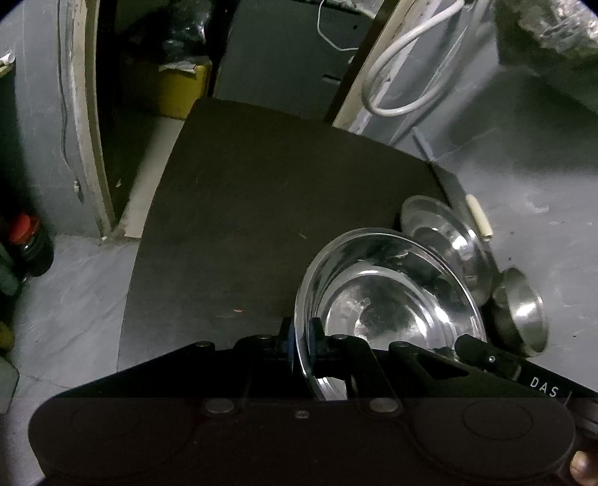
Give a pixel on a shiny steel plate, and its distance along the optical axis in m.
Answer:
[389,295], 0.191 m

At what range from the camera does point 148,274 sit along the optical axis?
0.171 metres

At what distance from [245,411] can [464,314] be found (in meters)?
0.188

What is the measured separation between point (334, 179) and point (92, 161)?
0.766 meters

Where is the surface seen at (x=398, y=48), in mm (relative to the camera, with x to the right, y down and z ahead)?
(171, -366, 368)

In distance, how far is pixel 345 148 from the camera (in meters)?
0.355

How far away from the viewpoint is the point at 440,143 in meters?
0.507

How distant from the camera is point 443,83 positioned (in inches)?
18.37

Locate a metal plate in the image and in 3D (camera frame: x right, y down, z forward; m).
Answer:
[445, 243], at (0.180, -0.015, 0.316)

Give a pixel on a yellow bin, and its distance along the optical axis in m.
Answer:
[179, 90], 1.180 m

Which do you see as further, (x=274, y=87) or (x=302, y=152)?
(x=274, y=87)

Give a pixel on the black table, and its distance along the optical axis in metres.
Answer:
(262, 209), 0.241 metres

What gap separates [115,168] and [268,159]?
1060 mm

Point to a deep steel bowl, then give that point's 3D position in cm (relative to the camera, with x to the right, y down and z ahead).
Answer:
(523,314), at (30.3, 8.0, 28.3)

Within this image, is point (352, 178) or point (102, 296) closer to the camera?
point (352, 178)

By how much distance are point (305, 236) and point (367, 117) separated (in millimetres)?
533

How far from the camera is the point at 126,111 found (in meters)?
1.219

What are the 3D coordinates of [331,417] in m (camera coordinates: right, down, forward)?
(0.007, 0.036, 0.053)

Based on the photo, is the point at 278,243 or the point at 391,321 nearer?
the point at 391,321

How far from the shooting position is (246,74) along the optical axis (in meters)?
0.809

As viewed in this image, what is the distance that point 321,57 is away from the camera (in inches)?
30.32

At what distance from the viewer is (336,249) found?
17.0 cm
